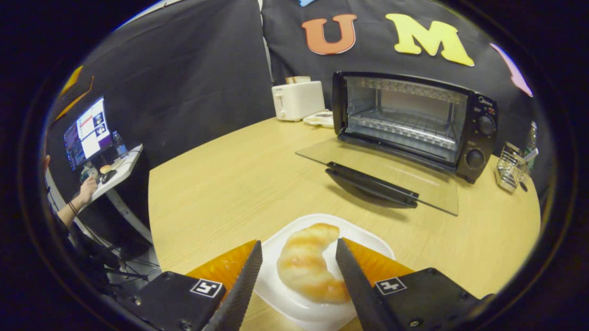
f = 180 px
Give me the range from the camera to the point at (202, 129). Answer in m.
0.885

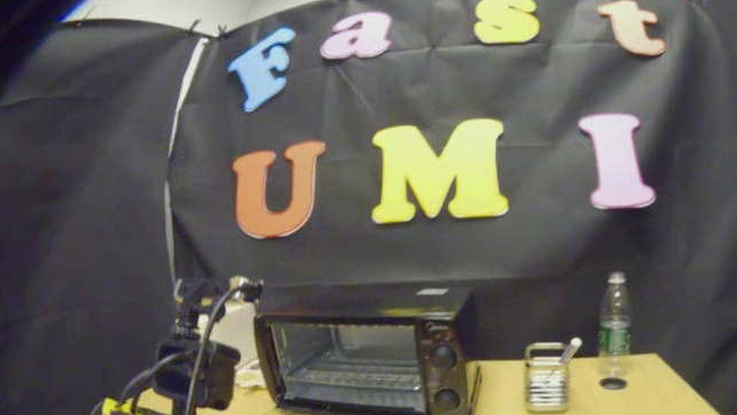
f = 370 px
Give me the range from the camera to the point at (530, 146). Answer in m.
0.870

